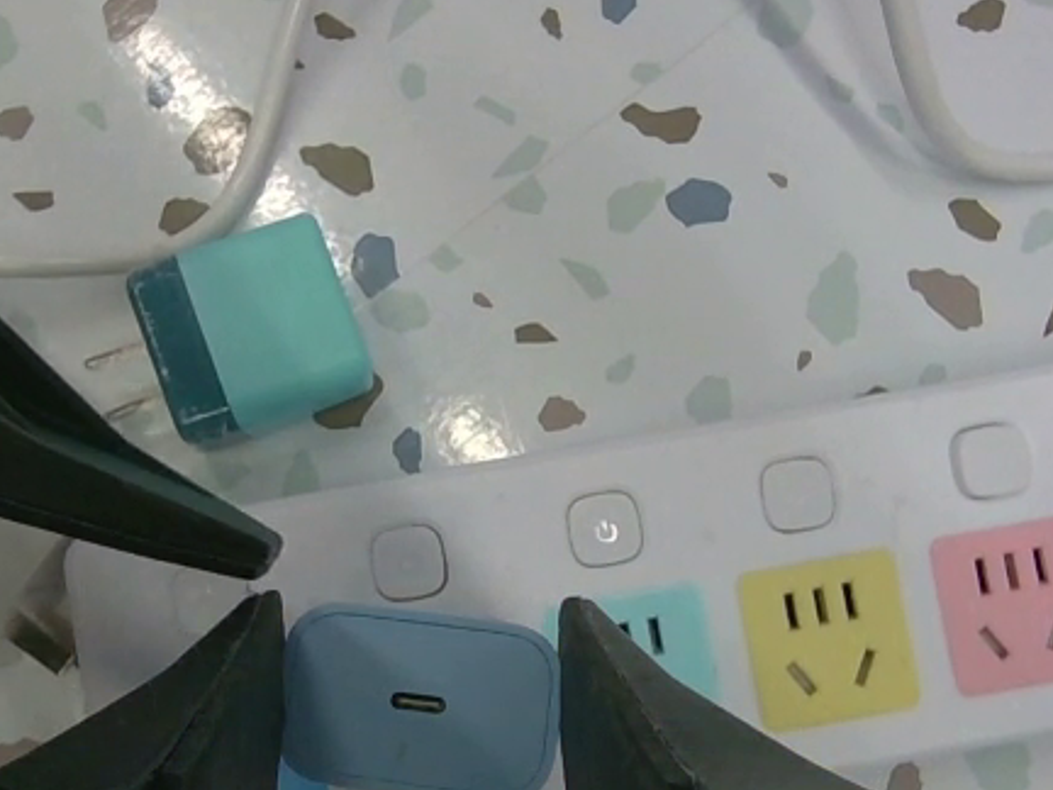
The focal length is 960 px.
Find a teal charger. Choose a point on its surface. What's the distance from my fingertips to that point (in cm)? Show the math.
Where the fingertips would meet: at (422, 622), depth: about 14.9 cm
Teal charger: at (252, 335), depth: about 20.7 cm
Ahead = object depth - fingertip depth = 20.7 - 14.9 = 5.8 cm
Right of the fingertips: about -3.7 cm
Down from the fingertips: about -5.5 cm
Total distance = sqrt(ahead^2 + right^2 + down^2) = sqrt(5.8^2 + (-3.7)^2 + (-5.5)^2) = 8.8 cm
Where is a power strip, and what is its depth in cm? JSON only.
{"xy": [934, 566], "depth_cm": 20.1}
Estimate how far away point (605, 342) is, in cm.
23.4
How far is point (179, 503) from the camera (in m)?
0.124
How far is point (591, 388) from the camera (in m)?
0.233
